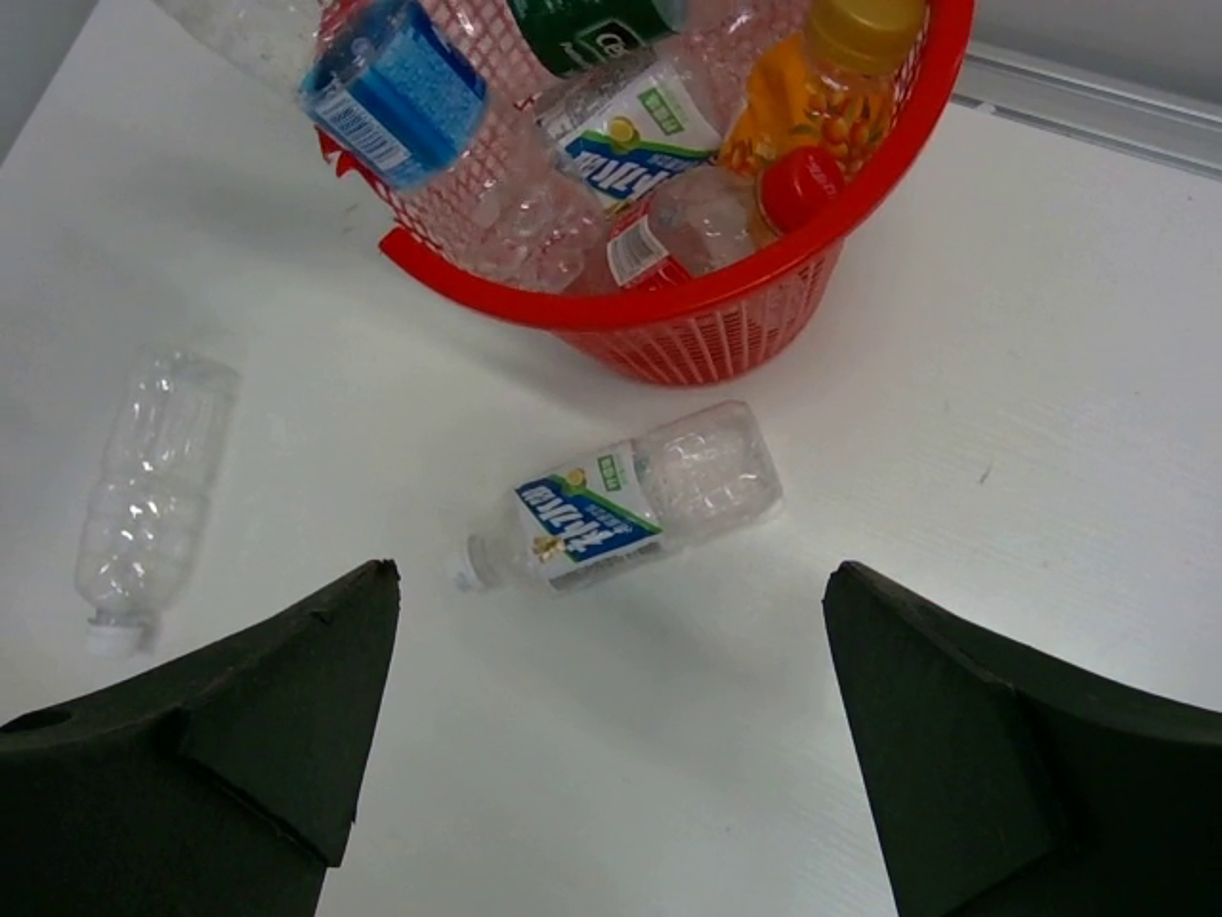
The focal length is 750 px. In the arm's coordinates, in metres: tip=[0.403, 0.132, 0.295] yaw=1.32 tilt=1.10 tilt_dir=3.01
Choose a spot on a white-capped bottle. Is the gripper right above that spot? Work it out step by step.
White-capped bottle: pixel (634, 501)
Spot straight below the gripper: (737, 618)
Gap right in the picture ≈ -0.046 m
Gap up in the picture ≈ 0.060 m
Picture right, in the arm's axes = (cos(yaw), sin(yaw)) = (cos(1.32), sin(1.32)) = (0.248, 0.969)
Picture up, in the arm's axes = (-sin(yaw), cos(yaw)) = (-0.969, 0.248)
Move = gap right × picture right + gap up × picture up = -0.046 × (0.248, 0.969) + 0.060 × (-0.969, 0.248) = (-0.070, -0.030) m
Target = tip + move = (0.403, 0.132) + (-0.070, -0.030) = (0.333, 0.102) m
Length of the move = √((-0.070)² + (-0.030)²) = 0.076 m
Lined up (within 0.02 m)? 0.076 ≥ 0.02, so no
